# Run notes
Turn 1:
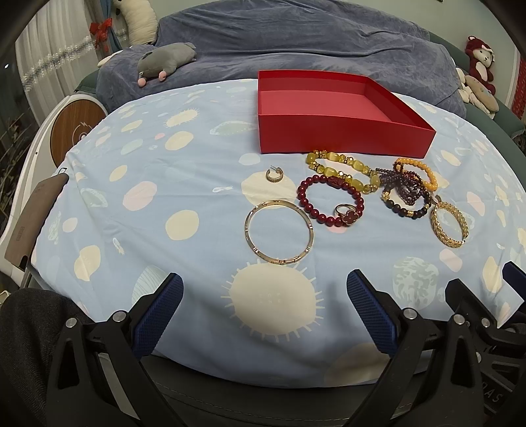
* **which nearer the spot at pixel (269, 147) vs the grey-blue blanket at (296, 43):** spot at pixel (269, 147)
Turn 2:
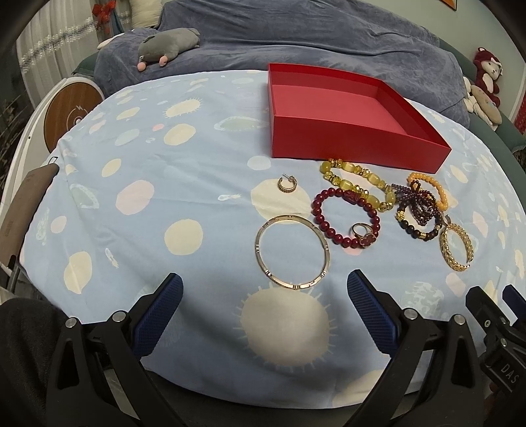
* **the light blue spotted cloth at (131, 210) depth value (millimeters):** 170
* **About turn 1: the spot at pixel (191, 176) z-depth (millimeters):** 215
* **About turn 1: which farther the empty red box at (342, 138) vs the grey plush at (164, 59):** grey plush
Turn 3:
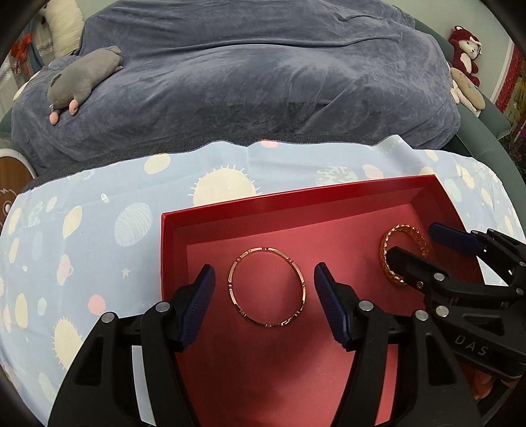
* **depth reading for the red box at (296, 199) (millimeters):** 136
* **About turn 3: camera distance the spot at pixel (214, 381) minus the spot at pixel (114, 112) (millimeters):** -374
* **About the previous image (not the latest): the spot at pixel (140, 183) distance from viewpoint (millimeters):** 191
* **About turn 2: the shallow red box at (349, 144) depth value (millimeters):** 191
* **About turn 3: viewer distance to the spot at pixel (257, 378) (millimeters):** 105
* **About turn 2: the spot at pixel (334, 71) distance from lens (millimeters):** 307
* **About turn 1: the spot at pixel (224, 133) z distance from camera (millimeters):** 265
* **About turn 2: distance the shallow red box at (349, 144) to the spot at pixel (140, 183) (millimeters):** 228
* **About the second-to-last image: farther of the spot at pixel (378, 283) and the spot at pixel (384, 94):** spot at pixel (384, 94)
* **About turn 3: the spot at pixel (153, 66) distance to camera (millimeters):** 574
